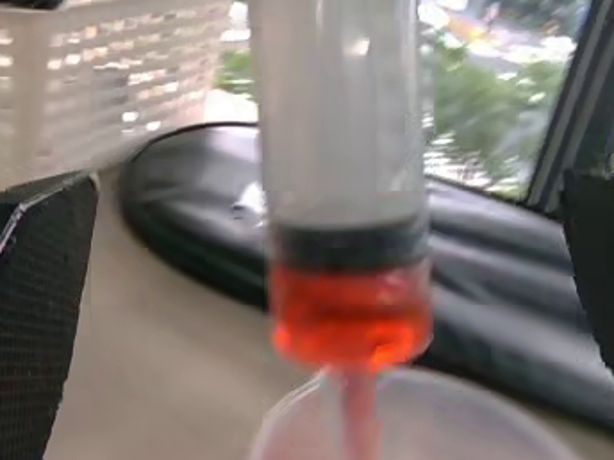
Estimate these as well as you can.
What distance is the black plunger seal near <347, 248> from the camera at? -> roughly 15.3 centimeters
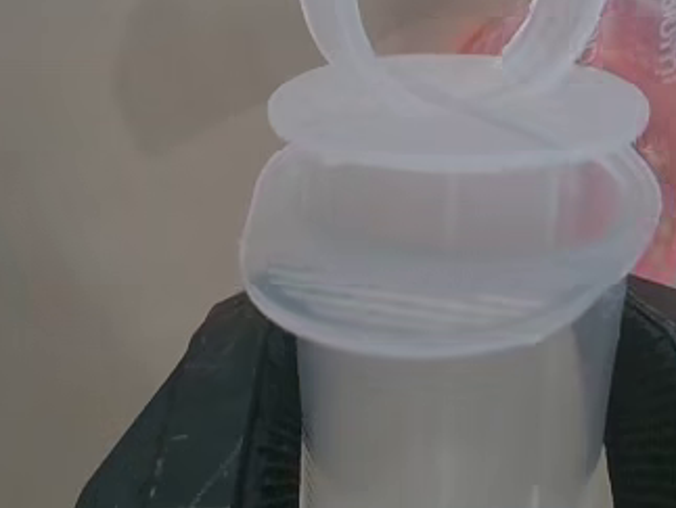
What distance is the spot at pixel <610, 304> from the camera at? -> roughly 7.7 centimeters
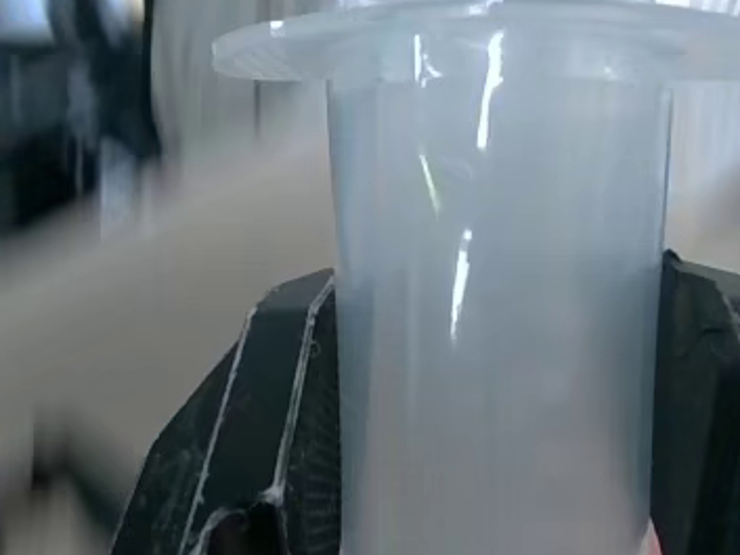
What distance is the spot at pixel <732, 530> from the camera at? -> roughly 7.2 centimeters
